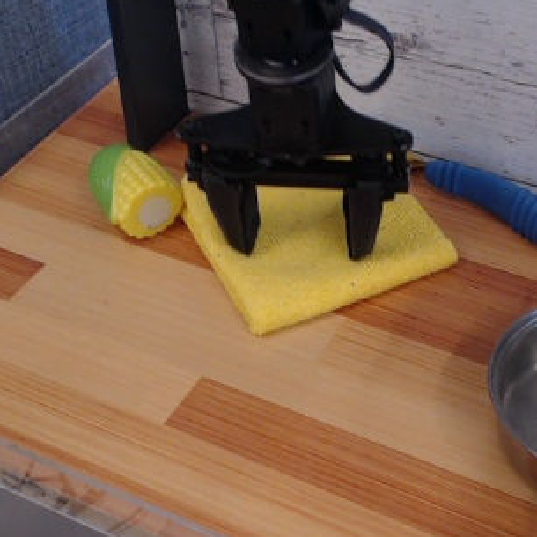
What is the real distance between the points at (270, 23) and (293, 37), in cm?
1.0
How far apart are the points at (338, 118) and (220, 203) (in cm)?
6.6
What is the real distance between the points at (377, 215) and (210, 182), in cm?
7.6
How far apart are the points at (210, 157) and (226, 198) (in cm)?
1.9
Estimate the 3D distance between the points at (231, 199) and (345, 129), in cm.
6.1
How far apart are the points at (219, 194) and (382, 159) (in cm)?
7.5
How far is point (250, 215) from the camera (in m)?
0.513
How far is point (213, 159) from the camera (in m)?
0.475
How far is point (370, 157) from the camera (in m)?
0.466
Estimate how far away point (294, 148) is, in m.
0.455
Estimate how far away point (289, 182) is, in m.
0.481
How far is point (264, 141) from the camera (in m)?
0.454
